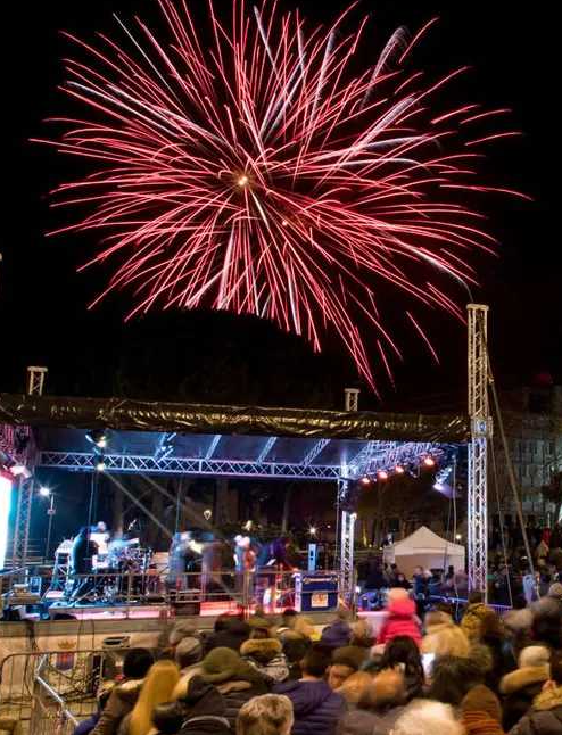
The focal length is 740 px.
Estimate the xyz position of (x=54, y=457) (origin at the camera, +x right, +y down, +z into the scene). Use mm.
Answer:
(-5887, 2348, 19203)

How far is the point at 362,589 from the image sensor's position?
2019cm

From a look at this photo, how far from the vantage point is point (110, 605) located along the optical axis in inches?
582

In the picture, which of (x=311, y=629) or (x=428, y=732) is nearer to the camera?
(x=428, y=732)

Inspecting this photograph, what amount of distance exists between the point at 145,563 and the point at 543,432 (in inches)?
1478

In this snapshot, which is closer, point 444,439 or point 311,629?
point 311,629

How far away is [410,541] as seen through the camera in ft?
89.0

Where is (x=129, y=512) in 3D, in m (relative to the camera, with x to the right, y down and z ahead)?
(-8.05, 7.69, 39.25)

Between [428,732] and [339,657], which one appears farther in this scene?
[339,657]

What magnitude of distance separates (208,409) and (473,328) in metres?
5.32

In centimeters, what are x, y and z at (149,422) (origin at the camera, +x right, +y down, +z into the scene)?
(-243, 102, 1370)

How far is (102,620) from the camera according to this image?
12781 mm

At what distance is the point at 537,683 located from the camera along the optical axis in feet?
15.7

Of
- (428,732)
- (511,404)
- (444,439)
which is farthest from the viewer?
(511,404)

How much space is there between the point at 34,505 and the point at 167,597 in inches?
857

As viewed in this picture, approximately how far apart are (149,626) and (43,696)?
4.88m

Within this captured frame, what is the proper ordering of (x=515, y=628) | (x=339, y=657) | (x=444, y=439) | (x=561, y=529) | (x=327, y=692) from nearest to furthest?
1. (x=327, y=692)
2. (x=339, y=657)
3. (x=515, y=628)
4. (x=444, y=439)
5. (x=561, y=529)

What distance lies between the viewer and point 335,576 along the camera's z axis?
1653 centimetres

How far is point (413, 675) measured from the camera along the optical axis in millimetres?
5164

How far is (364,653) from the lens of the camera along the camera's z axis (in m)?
5.43

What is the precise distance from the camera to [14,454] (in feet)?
50.7

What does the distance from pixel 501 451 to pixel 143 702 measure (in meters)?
45.7

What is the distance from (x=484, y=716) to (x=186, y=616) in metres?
10.0
